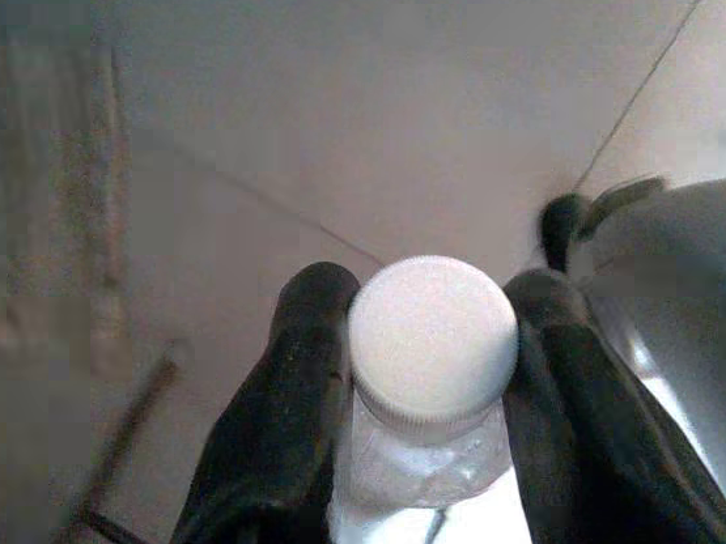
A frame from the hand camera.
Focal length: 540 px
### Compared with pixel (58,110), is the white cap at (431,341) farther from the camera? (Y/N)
N

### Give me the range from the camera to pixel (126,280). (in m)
0.714 m

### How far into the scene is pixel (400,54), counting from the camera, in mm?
561 mm

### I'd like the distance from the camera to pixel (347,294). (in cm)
9.2 cm

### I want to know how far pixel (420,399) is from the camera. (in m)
0.080 m

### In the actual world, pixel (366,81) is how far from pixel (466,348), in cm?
53.6 cm

